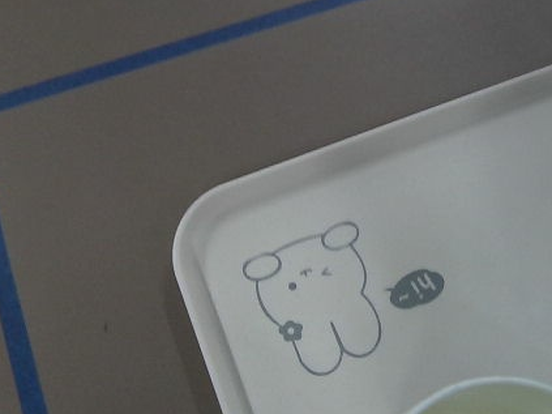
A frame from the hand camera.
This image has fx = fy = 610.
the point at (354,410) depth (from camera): 27 centimeters
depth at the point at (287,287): 29 centimeters
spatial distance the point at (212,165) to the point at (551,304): 18 centimeters
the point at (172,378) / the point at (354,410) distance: 8 centimeters
